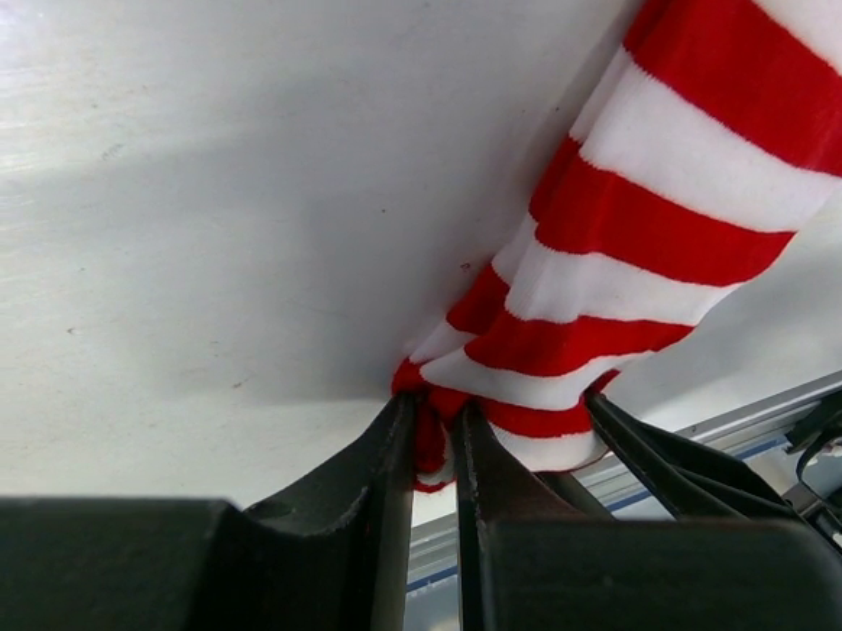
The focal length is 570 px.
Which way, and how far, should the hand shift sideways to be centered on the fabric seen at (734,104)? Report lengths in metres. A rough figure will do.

It's 0.05 metres right.

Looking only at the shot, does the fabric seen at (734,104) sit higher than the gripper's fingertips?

Yes.

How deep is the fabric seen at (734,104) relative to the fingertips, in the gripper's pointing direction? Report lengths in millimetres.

13 millimetres ahead.

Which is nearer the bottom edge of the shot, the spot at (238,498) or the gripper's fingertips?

The spot at (238,498) is closer to the bottom edge than the gripper's fingertips.

